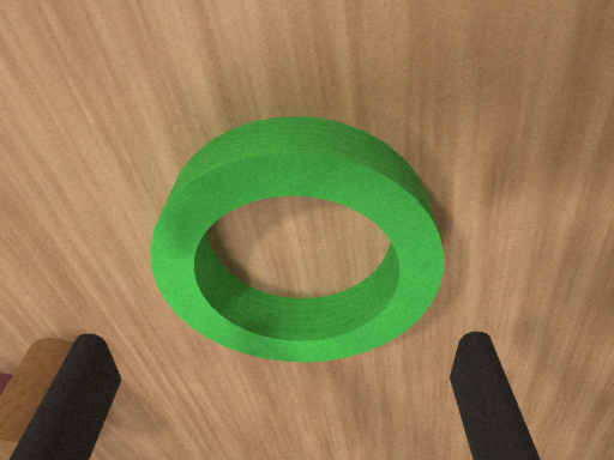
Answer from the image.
Camera distance of point x=2, y=73?
(A) 145 millimeters
(B) 251 millimeters
A
Camera distance of point x=126, y=361?
(A) 247 millimeters
(B) 127 millimeters
A
Camera distance of point x=108, y=186?
(A) 116 millimeters
(B) 172 millimeters
(C) 79 millimeters
(D) 53 millimeters
B
Camera distance of the cylinder at x=28, y=389?
(A) 212 millimeters
(B) 100 millimeters
A
Camera distance of point x=360, y=195?
(A) 265 millimeters
(B) 77 millimeters
(C) 41 millimeters
(D) 143 millimeters
D
Camera distance of point x=106, y=20?
(A) 192 millimeters
(B) 93 millimeters
(C) 276 millimeters
(D) 134 millimeters
D
Please report the distance between the lens and point x=411, y=183.
(A) 217 millimeters
(B) 150 millimeters
B
I'm checking: point x=567, y=183 further than 400 millimeters from the camera?
(A) Yes
(B) No
B
